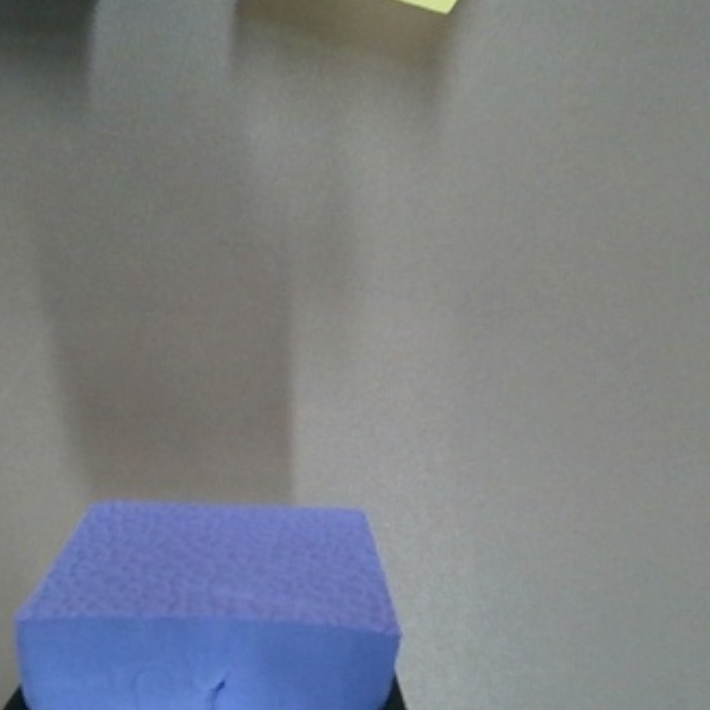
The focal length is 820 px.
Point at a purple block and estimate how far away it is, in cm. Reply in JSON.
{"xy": [208, 645], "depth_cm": 12.7}
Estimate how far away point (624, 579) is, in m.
0.267
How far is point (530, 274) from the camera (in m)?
0.250
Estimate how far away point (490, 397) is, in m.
0.257
